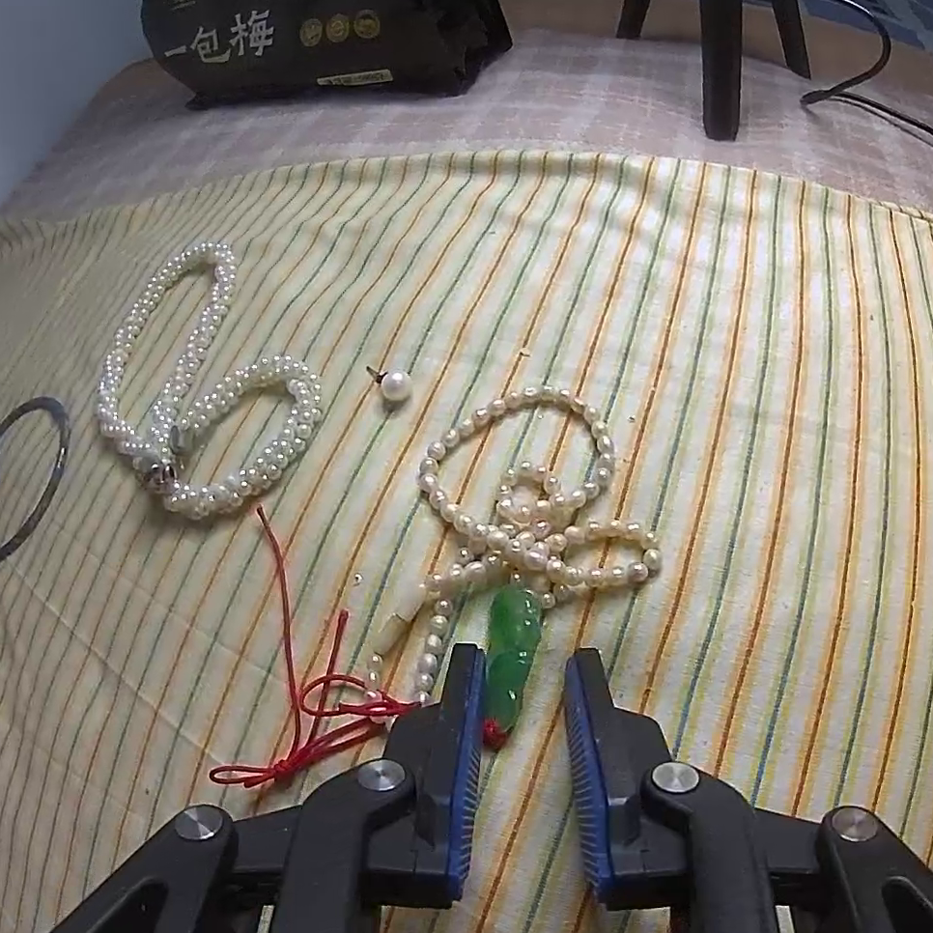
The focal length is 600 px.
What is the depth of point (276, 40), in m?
0.232
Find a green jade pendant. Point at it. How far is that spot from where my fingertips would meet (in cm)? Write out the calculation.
Where the fingertips would meet: at (520, 670), depth ≈ 12.9 cm
Green jade pendant: at (513, 609), depth ≈ 12.3 cm
Forward = object depth - fingertip depth = 12.3 - 12.9 = -0.6 cm
Right of the fingertips ≈ -0.2 cm
Down from the fingertips ≈ -1.5 cm
Distance = √(forward² + right² + down²) = √((-0.6)² + (-0.2)² + (-1.5)²) = 1.6 cm
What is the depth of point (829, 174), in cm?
18.7
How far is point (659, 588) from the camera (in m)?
0.126
